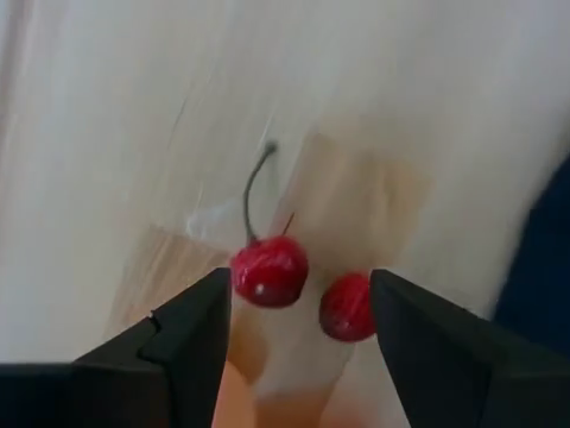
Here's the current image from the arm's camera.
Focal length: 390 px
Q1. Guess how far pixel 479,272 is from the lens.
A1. Approx. 14.1 cm.

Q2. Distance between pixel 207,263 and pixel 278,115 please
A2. Approx. 5.9 cm.

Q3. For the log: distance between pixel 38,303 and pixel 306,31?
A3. Approx. 14.2 cm.

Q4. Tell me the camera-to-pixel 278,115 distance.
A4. Approx. 13.0 cm.

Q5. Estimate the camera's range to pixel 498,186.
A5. Approx. 13.5 cm.

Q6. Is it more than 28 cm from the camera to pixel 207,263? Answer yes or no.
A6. No.

